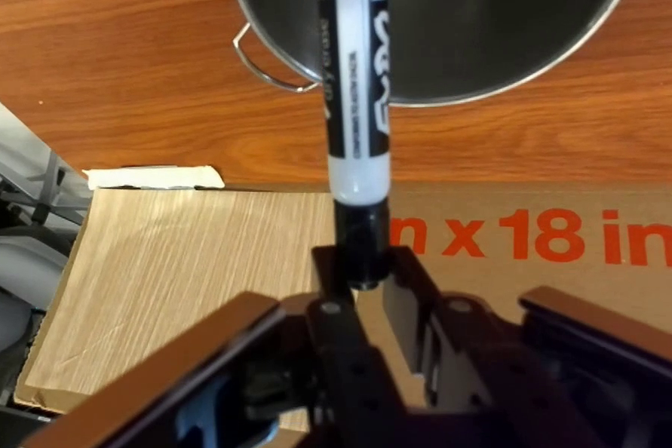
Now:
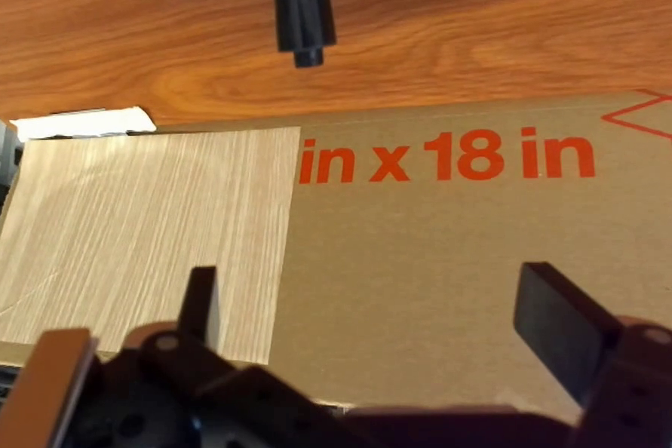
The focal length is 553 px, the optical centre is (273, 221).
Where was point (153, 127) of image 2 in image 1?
[222, 184]
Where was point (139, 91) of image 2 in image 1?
[213, 152]
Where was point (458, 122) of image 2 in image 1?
[536, 200]
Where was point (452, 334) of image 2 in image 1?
hidden
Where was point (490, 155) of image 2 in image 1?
[570, 237]
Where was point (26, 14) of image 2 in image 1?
[115, 81]
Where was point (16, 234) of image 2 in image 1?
[83, 281]
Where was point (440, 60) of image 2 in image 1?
[524, 142]
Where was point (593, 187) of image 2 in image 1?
out of view
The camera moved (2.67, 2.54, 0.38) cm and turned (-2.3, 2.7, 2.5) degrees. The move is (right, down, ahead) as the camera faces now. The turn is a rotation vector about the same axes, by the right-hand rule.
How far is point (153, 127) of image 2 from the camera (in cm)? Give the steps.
Same point in image 1: (222, 184)
Lens distortion: small
Without the rotation = (222, 184) rotated by (2.3, -2.7, -2.5) degrees = (193, 164)
Parallax in x = 193 - 153 = 40 px
Pixels from centre = 193 - 273 = -80 px
Depth = (focal length × move right - pixels from centre × move ahead) / parallax = (553 × 2.67 - (-80) × 0.38) / 40 = (1476.51 - (-30.4)) / 40 = 1506.91 / 40 = 37.7 cm
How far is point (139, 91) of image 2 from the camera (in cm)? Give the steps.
Same point in image 1: (213, 152)
Lens distortion: small
Without the rotation = (213, 152) rotated by (2.3, -2.7, -2.5) degrees = (183, 132)
Parallax in x = 183 - 139 = 44 px
Pixels from centre = 183 - 273 = -90 px
Depth = (focal length × move right - pixels from centre × move ahead) / parallax = (553 × 2.67 - (-90) × 0.38) / 44 = (1476.51 - (-34.2)) / 44 = 1510.71 / 44 = 34.3 cm
